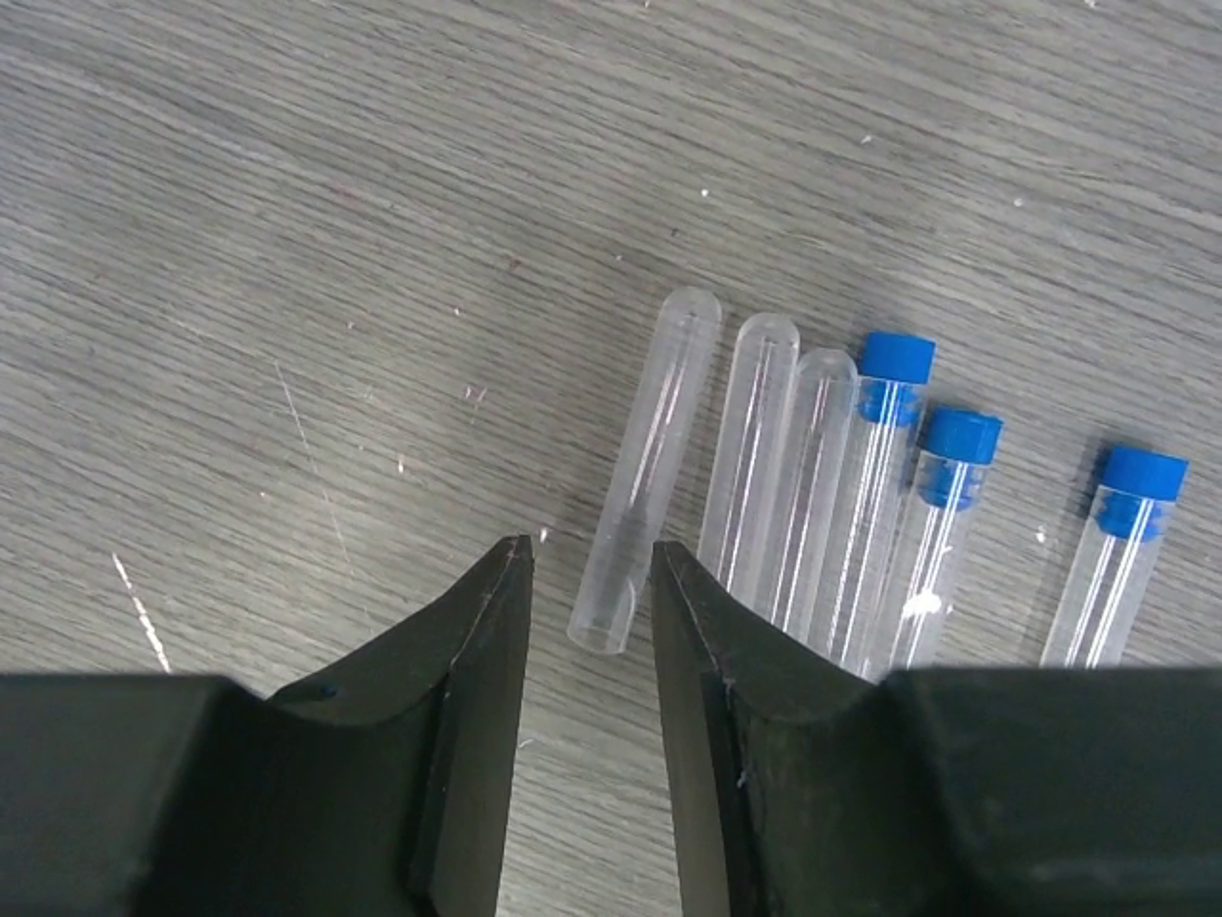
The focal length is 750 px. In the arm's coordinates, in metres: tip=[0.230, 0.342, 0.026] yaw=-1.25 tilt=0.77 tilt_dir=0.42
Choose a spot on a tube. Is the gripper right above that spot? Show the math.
Tube: at (684, 335)
Going straight down, the gripper lands at: (597, 542)
Error right in the image ≈ 0.019 m
Error up in the image ≈ 0.043 m
Image right, in the arm's axes = (cos(yaw), sin(yaw)) = (cos(-1.25), sin(-1.25)) = (0.315, -0.949)
Image up, in the arm's axes = (-sin(yaw), cos(yaw)) = (0.949, 0.315)
Move = error right × image right + error up × image up = 0.019 × (0.315, -0.949) + 0.043 × (0.949, 0.315) = (0.047, -0.004) m
Goal = tip + move = (0.230, 0.342) + (0.047, -0.004) = (0.277, 0.338) m
Distance to move = √(0.047² + (-0.004)²) = 0.047 m
Lined up (within 0.02 m)? 0.047 ≥ 0.02, so no
